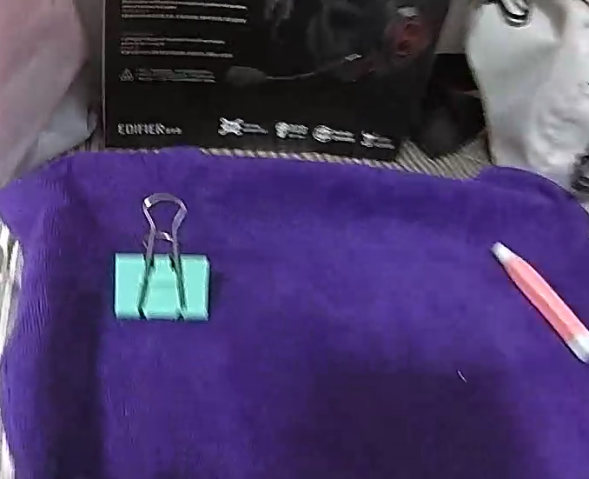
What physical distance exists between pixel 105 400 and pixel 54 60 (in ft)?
0.600

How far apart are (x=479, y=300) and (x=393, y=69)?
0.509 feet

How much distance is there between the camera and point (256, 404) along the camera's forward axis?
209mm

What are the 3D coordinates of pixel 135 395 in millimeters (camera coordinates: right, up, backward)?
(-63, -62, -198)

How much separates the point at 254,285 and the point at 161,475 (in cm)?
10.7

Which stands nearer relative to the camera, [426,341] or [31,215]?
[31,215]

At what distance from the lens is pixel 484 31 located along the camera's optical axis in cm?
37.3

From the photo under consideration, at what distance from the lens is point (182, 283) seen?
0.757 ft

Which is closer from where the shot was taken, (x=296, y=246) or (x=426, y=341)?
(x=426, y=341)

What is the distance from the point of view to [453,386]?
0.243 metres

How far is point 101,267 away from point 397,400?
0.149 m

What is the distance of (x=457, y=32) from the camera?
0.438m

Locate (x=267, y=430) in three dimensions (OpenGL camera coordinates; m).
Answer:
(-0.010, -0.075, -0.201)

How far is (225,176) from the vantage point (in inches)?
10.92

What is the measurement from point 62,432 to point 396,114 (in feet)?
0.975

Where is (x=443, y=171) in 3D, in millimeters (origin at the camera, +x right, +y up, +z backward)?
(118, 57, -409)

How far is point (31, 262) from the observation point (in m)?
0.201

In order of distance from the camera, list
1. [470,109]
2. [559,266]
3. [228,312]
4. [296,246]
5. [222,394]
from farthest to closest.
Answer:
[470,109] → [559,266] → [296,246] → [228,312] → [222,394]

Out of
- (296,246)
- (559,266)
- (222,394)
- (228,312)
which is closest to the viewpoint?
(222,394)

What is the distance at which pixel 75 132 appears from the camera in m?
0.309

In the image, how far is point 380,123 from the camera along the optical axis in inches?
14.44

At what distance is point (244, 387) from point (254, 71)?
0.639 ft
